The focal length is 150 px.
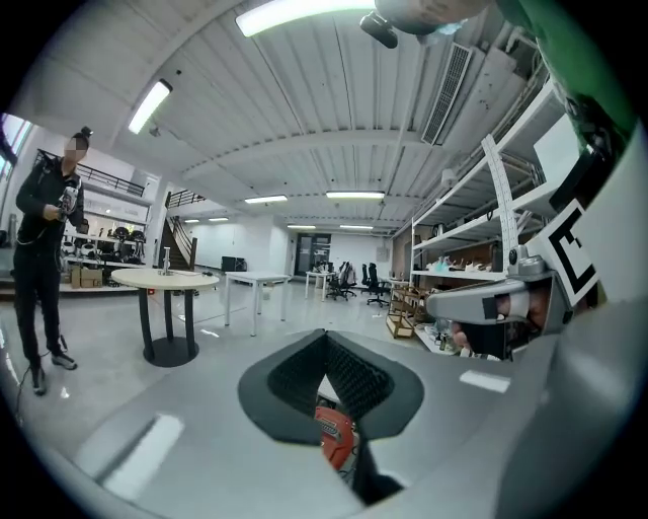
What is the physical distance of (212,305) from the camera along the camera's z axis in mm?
2455

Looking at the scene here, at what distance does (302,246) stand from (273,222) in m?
1.319

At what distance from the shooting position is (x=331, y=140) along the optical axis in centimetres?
183.4

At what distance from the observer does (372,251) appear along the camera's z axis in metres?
5.104

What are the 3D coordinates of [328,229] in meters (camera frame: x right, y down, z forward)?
(0.193, -0.976, 5.318)

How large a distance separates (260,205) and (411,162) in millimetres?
4506

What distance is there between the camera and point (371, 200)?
386.9 centimetres

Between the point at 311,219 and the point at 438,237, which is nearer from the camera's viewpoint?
the point at 438,237

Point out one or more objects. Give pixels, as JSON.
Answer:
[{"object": "vacuum cleaner", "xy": [334, 437]}]

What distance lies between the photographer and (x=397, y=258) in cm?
493.0

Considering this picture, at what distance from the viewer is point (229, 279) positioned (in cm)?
187.3

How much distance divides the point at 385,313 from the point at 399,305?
98.3cm

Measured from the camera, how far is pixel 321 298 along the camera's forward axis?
4.412 m

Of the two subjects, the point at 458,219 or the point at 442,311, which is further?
the point at 458,219

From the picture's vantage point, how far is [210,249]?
5.434 meters

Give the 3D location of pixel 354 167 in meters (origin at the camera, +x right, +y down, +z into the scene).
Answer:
(0.614, -1.730, 2.685)

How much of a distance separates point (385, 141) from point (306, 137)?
1.126m
